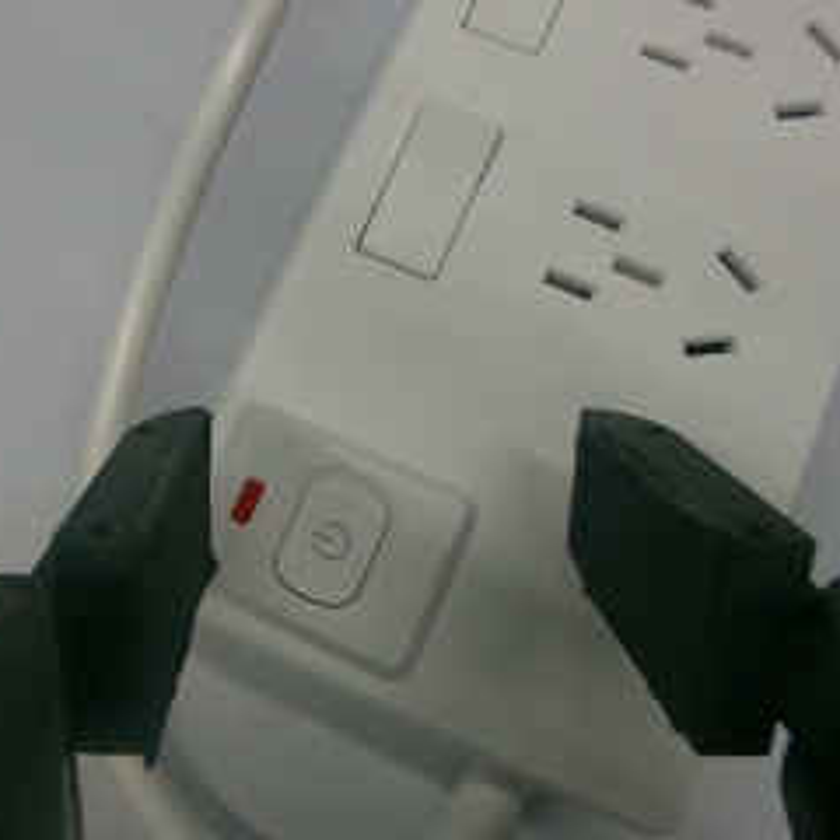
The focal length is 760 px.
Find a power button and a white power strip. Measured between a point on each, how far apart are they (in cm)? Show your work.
Power button: pixel (337, 526), depth ≈ 11.1 cm
White power strip: pixel (596, 236), depth ≈ 11.9 cm
Difference in the image plane ≈ 6.1 cm
Depth difference = 11.9 − 11.1 = 0.8 cm
Straight-line distance = √(difference in the image plane² + depth difference²) = √(6.1² + 0.8²) = 6.2 cm
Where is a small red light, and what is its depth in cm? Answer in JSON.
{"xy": [250, 495], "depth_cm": 11.2}
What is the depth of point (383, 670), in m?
0.108
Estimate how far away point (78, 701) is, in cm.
6.9
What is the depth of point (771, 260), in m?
0.118
